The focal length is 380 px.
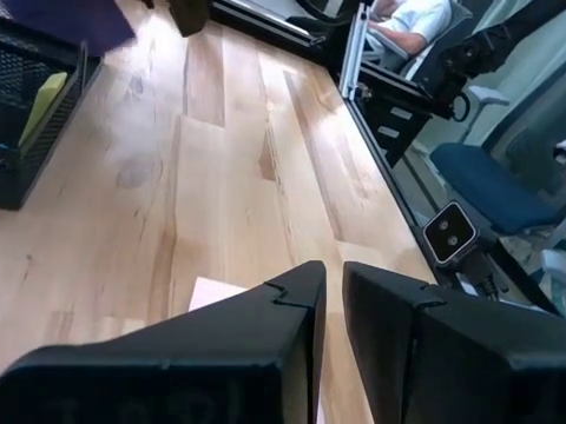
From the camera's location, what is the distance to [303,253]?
0.900ft

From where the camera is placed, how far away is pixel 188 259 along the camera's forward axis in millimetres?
230

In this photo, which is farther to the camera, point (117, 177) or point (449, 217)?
point (449, 217)

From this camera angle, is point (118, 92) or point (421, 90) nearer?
point (118, 92)

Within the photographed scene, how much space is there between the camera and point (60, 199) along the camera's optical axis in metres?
0.224

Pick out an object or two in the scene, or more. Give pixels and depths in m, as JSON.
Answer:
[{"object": "seated person", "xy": [408, 18], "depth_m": 2.082}]

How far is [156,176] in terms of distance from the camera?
27.1 cm

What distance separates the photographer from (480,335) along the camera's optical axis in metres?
0.046

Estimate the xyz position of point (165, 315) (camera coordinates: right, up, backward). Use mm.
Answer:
(-60, -53, -198)

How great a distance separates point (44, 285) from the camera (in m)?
0.185

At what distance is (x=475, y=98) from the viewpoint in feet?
5.173

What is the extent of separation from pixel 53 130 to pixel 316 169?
21.9cm

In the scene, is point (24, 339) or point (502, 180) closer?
point (24, 339)

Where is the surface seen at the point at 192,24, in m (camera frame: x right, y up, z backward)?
(-0.065, 0.136, -0.281)

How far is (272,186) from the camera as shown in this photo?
320 mm

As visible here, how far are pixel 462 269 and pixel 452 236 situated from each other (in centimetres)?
2.8

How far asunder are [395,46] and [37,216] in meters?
2.174

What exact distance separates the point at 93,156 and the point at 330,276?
0.591 ft
